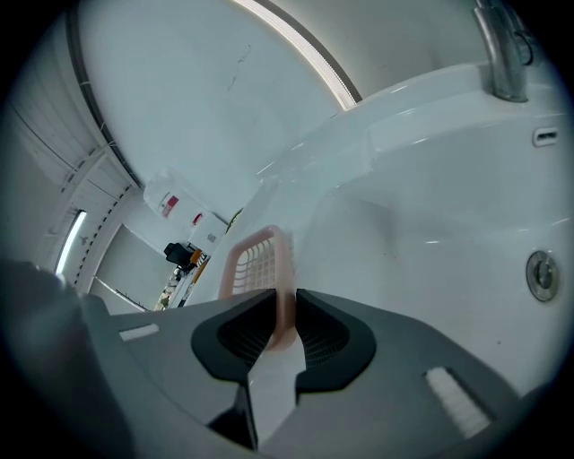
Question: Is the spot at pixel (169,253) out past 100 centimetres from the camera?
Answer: Yep.

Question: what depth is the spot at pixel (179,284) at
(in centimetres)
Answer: 280.0 centimetres.

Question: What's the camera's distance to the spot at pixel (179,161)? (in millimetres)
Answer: 579 millimetres.

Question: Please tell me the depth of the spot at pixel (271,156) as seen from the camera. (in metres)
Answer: 0.340 metres.

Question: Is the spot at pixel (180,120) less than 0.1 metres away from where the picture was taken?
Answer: Nope.

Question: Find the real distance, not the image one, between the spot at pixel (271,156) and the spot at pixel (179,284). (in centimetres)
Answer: 408.0 centimetres.

